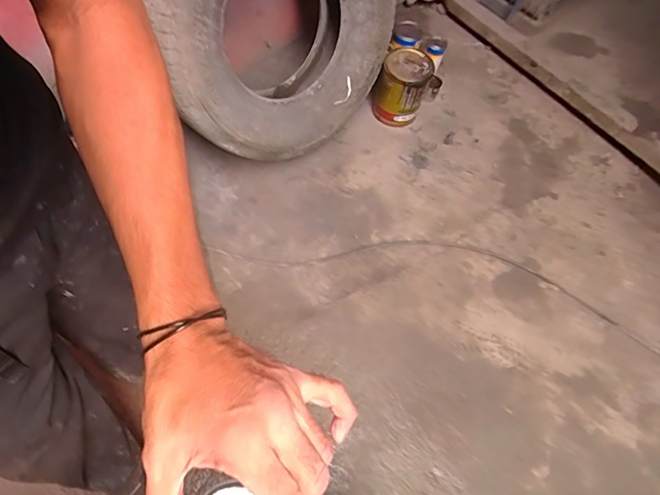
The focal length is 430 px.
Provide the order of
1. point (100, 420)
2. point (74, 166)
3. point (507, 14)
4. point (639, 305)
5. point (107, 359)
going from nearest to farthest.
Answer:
1. point (74, 166)
2. point (100, 420)
3. point (107, 359)
4. point (639, 305)
5. point (507, 14)

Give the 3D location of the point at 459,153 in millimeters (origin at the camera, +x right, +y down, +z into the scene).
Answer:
(450, -332, 1541)

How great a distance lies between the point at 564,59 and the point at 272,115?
1293 millimetres

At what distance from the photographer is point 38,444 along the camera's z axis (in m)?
0.636

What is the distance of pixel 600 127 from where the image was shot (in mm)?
1563

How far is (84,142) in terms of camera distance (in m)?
0.278

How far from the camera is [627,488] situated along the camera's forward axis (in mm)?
1109

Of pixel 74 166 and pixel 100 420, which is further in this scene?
pixel 100 420

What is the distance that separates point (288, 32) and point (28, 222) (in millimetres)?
1355

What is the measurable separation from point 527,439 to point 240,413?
1117 mm

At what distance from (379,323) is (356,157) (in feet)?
1.953

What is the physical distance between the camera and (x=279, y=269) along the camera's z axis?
4.319ft

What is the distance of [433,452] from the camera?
3.577 feet

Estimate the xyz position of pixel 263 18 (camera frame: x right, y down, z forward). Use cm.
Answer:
(-23.0, -78.5, 144.7)

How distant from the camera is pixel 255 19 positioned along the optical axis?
1.444 m

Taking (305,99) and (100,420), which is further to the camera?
(305,99)

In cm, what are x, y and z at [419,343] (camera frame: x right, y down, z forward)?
(24.8, 27.1, 122.8)

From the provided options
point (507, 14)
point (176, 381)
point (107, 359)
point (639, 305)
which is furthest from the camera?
point (507, 14)

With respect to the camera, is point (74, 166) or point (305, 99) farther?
point (305, 99)

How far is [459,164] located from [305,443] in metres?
1.397

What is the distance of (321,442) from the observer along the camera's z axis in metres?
0.281

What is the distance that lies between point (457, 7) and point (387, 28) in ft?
1.913

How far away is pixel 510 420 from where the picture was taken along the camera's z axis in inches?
45.30
